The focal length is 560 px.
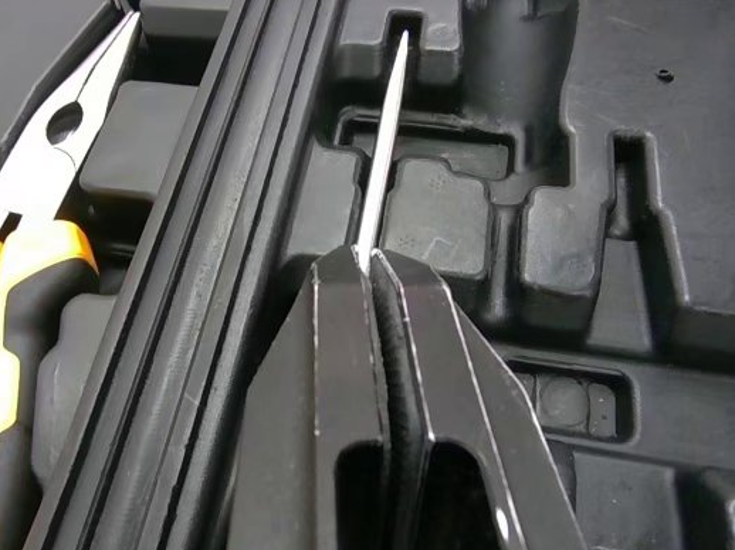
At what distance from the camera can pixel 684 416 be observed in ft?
0.349

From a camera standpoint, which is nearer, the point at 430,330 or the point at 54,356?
the point at 430,330

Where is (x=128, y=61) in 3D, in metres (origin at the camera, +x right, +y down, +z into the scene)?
(-0.059, -0.052, 0.133)

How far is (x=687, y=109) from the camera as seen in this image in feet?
0.407

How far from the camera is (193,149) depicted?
11.3 cm

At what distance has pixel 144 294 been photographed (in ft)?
0.322

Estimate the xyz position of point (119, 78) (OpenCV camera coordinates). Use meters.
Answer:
(-0.059, -0.047, 0.129)

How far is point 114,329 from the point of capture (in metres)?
0.093

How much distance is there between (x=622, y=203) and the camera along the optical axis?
12.1cm

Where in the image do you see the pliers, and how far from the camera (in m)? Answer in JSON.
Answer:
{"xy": [41, 184], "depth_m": 0.115}

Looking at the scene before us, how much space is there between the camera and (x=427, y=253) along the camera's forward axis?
0.109 metres

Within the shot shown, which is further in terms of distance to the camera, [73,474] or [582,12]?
[582,12]

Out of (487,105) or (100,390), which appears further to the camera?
(487,105)

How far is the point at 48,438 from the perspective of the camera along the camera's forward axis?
0.287 ft

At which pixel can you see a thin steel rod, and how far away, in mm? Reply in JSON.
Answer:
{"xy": [385, 128], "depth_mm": 125}

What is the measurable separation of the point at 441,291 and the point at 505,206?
0.048 metres

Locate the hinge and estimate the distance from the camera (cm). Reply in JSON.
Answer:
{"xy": [240, 228], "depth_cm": 10.6}

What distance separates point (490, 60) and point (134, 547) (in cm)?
14.0

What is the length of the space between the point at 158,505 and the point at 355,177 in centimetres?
7.1

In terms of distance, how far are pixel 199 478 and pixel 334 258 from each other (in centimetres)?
4.1
